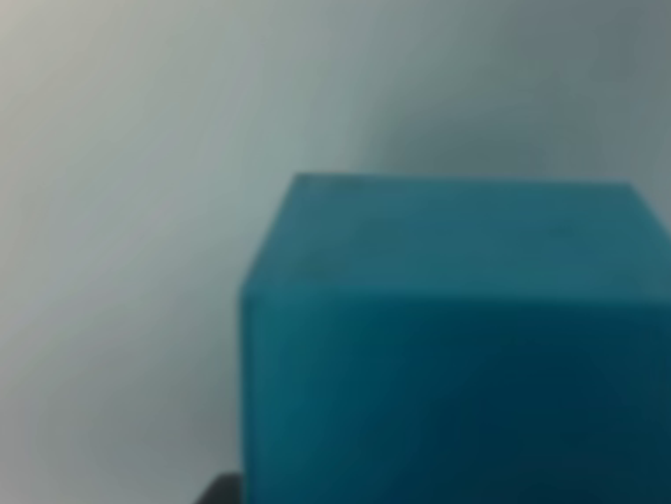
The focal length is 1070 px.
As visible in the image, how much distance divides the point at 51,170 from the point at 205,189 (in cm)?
2.4

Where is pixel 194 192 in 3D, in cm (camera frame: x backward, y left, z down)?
(-18.0, 2.3, -1.0)

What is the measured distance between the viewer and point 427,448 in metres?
0.109

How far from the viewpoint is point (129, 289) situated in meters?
0.184

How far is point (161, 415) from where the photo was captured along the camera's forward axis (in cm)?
19.1

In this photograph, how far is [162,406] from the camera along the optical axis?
19.0 cm

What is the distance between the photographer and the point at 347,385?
0.108m

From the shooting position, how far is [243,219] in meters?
0.183

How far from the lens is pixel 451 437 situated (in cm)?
10.8

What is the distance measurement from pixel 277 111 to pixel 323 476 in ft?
0.269

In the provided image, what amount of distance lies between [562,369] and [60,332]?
0.104 meters

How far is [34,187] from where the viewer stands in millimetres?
179

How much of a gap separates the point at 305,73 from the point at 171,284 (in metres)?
0.042

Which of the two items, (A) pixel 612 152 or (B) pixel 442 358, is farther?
(A) pixel 612 152

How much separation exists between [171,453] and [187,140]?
5.6 cm

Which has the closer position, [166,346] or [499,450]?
[499,450]

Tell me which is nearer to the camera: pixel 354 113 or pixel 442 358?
pixel 442 358

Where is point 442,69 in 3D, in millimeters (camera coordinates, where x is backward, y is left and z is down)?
(-179, -18, -31)

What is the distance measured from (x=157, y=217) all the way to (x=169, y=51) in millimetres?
27

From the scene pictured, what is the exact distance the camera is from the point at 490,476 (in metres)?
0.109

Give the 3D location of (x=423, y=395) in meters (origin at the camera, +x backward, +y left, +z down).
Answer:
(-0.108, -0.009, 0.014)
